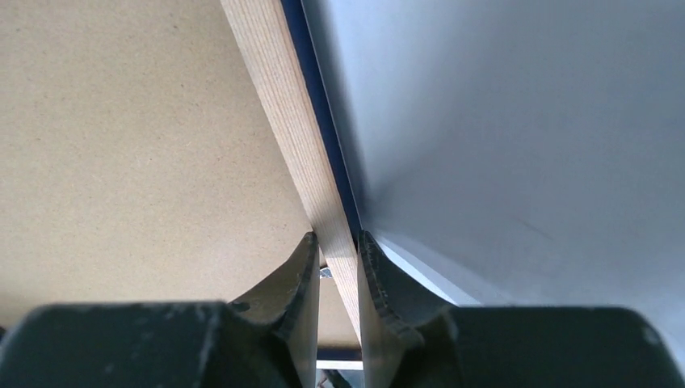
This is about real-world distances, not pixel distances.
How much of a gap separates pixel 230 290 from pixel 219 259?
0.032m

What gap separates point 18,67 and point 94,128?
2.8 cm

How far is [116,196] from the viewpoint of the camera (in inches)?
5.91

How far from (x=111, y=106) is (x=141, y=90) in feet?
0.048

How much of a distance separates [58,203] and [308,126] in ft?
0.424

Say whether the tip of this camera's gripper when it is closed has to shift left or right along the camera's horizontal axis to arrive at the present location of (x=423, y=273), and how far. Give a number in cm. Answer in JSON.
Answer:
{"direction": "right", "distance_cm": 3.7}

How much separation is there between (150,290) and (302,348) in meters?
0.165

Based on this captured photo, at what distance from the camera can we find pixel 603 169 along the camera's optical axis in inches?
3.28

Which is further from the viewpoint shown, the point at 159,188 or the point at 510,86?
the point at 159,188

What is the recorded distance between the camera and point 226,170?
137mm

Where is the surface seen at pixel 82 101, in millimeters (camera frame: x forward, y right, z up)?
(124, -91, 31)

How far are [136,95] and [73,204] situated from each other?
2.83 inches

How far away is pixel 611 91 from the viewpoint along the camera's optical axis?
0.071 m

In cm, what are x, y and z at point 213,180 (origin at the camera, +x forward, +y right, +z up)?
(14.1, -5.1, 0.3)

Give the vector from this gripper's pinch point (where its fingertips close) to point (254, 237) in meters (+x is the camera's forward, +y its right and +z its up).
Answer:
(0.011, -0.038, -0.004)

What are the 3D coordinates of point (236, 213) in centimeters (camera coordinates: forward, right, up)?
(15.1, -4.5, -1.1)

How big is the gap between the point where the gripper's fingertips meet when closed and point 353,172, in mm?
32

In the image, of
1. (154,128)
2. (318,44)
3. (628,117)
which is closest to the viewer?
(628,117)

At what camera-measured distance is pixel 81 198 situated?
153 millimetres

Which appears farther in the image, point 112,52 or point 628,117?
point 112,52

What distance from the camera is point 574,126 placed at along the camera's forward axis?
80mm

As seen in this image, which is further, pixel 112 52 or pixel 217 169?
pixel 217 169

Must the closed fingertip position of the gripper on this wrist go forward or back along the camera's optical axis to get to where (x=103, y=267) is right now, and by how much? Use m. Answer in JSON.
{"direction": "forward", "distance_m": 0.038}

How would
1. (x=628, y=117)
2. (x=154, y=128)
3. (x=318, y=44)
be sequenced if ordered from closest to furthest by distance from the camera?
(x=628, y=117), (x=318, y=44), (x=154, y=128)

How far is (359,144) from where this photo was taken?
11.9cm

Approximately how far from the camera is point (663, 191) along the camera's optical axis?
0.255 feet

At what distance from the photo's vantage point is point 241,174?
13.8 cm
